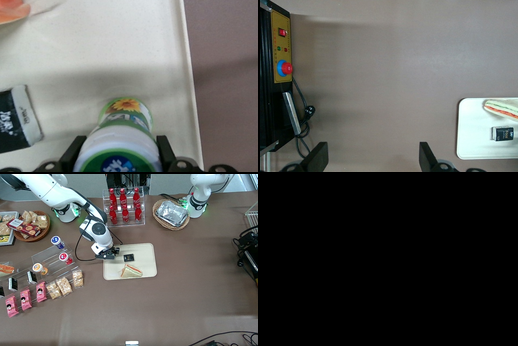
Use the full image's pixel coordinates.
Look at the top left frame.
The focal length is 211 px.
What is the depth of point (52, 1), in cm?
18.6
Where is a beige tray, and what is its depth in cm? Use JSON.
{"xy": [123, 38], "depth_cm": 19.1}
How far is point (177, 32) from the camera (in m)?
0.189
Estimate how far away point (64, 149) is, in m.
0.210
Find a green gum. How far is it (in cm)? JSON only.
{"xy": [121, 144], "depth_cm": 11.4}
